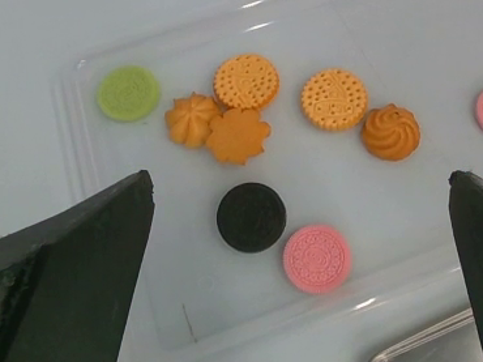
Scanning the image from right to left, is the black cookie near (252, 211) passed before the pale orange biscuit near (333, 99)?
no
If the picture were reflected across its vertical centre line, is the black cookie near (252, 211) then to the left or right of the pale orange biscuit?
right
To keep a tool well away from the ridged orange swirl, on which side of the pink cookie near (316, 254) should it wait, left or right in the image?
left
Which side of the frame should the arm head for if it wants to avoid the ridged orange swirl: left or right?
left
